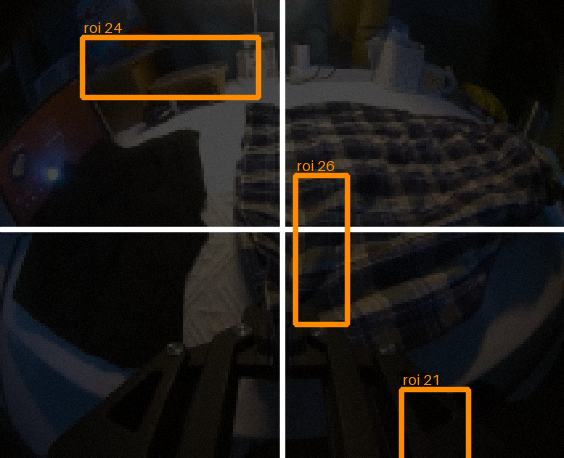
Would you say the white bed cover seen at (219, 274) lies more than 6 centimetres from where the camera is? yes
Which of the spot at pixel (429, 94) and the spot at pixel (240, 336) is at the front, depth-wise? Of the spot at pixel (429, 94) and the spot at pixel (240, 336), the lower depth value goes to the spot at pixel (240, 336).
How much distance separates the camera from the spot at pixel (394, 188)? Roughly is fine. The estimated depth of the spot at pixel (394, 188) from the camera is 16 centimetres.
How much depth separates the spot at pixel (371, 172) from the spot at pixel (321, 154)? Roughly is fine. The depth gap between the spot at pixel (371, 172) and the farther spot at pixel (321, 154) is 3 centimetres.
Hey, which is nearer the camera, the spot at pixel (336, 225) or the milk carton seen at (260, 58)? For the spot at pixel (336, 225) versus the milk carton seen at (260, 58), closer to the camera is the spot at pixel (336, 225).
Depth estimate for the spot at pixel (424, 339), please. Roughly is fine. The spot at pixel (424, 339) sits 10 centimetres from the camera.
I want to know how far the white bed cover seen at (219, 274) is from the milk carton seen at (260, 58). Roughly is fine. A string stretched from the white bed cover seen at (219, 274) to the milk carton seen at (260, 58) would measure 42 centimetres.
